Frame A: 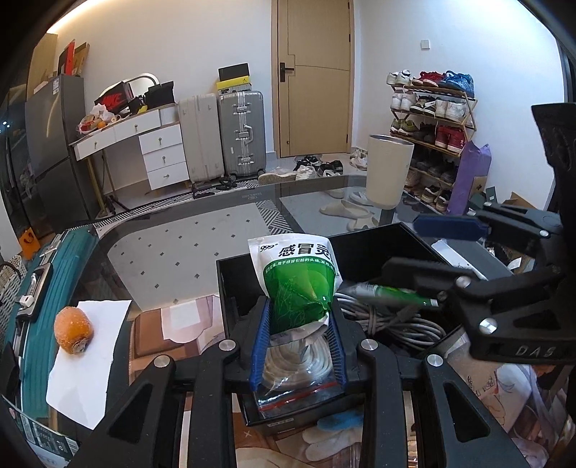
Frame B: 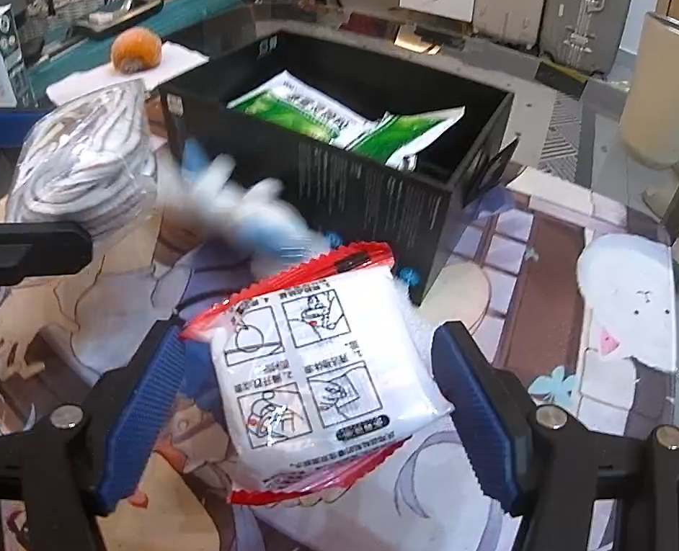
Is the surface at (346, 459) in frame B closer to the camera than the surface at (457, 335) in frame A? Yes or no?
yes
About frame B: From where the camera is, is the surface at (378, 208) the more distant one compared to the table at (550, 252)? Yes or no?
no
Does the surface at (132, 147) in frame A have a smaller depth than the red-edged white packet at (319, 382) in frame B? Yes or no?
no
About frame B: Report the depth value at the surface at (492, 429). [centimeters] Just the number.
8.1
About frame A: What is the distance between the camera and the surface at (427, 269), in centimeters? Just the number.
10.3
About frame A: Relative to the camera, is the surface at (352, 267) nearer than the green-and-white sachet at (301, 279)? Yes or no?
no
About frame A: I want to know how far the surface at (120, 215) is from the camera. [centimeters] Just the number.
137.6
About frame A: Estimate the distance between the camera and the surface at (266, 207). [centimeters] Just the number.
39.6
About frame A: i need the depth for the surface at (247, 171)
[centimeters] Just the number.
171.0
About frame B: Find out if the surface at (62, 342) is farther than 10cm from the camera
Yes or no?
yes
